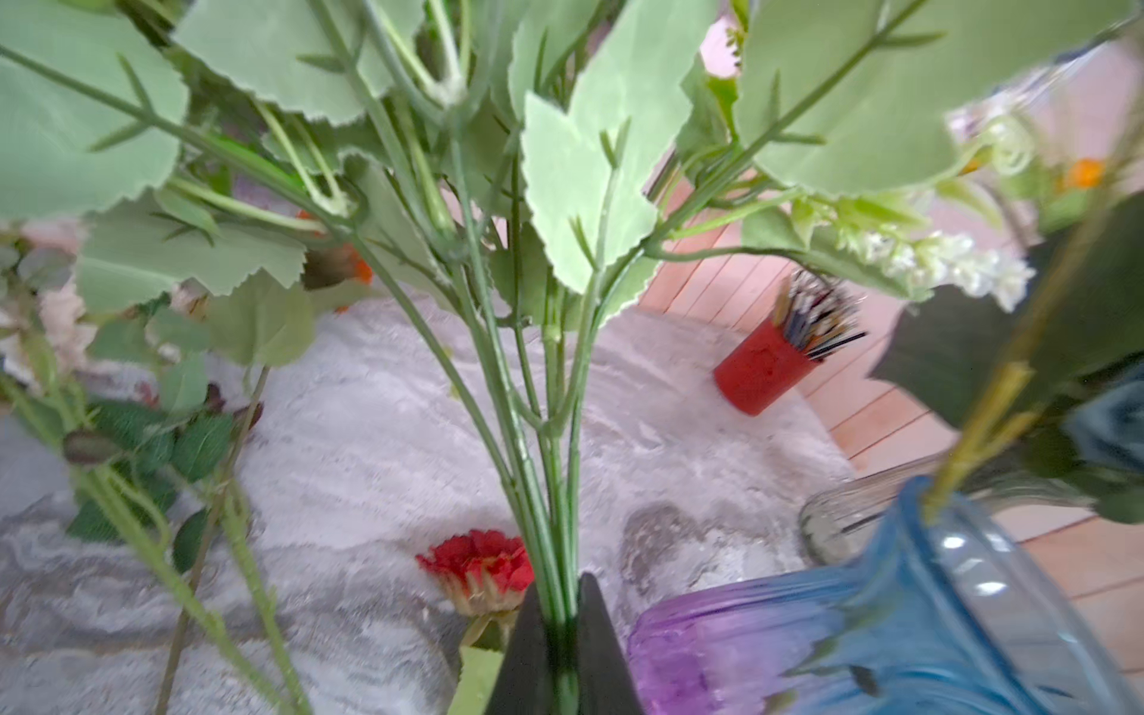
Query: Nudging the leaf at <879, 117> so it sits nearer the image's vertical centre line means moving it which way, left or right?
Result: Left
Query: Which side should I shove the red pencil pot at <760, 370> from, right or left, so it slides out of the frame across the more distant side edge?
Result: Right
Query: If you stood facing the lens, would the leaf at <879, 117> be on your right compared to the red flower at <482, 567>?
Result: No
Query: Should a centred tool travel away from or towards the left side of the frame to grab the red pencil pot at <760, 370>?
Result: Away from
